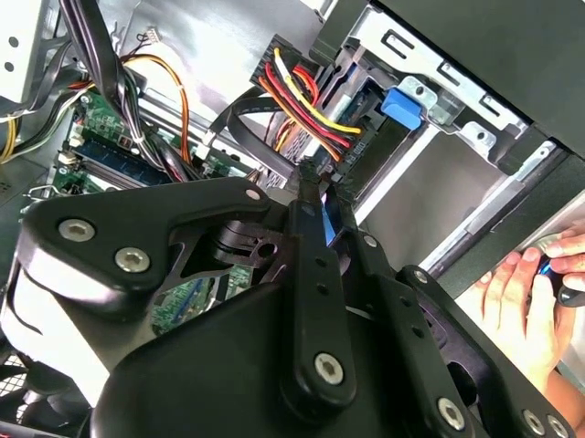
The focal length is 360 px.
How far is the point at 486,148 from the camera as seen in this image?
0.522 ft

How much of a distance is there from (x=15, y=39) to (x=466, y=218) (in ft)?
0.654

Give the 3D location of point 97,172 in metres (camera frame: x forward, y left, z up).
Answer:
(0.296, 0.159, 0.037)

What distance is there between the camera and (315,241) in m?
0.101

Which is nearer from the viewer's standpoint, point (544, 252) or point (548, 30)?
point (548, 30)

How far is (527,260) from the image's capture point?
374 mm

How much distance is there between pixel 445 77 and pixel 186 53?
21.9cm

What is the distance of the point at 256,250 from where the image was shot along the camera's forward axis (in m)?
0.112

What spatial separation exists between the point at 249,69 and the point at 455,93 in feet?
0.638

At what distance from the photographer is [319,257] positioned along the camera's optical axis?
0.093 metres

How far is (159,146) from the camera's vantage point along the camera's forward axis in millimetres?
250

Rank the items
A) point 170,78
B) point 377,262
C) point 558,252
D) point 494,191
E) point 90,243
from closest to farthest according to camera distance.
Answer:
1. point 90,243
2. point 377,262
3. point 494,191
4. point 170,78
5. point 558,252

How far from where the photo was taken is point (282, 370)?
2.57 inches

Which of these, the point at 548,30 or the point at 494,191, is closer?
the point at 548,30

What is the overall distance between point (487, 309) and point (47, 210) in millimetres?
436

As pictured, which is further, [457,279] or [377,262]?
[457,279]

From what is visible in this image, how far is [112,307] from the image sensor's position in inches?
2.58

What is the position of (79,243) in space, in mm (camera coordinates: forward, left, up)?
(67, 39, -5)

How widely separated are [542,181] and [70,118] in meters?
0.333

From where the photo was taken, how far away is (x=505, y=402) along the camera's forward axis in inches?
3.17

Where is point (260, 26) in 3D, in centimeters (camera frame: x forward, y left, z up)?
(27.4, 2.3, 14.5)

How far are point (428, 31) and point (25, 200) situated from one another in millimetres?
328

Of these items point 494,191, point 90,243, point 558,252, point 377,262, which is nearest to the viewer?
point 90,243
